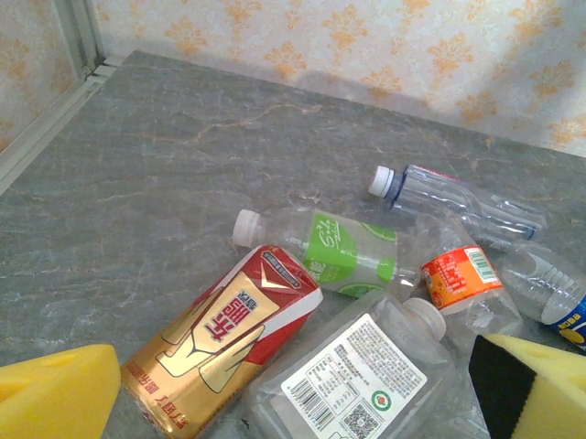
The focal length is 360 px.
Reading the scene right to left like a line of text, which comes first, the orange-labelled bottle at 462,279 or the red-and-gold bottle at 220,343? the orange-labelled bottle
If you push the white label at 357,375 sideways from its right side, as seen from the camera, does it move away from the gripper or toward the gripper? toward the gripper
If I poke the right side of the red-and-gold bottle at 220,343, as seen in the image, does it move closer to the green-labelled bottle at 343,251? no
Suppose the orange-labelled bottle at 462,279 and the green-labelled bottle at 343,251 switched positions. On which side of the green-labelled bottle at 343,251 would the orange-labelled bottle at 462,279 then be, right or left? left
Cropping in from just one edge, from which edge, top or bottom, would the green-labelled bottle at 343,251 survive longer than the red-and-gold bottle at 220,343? bottom
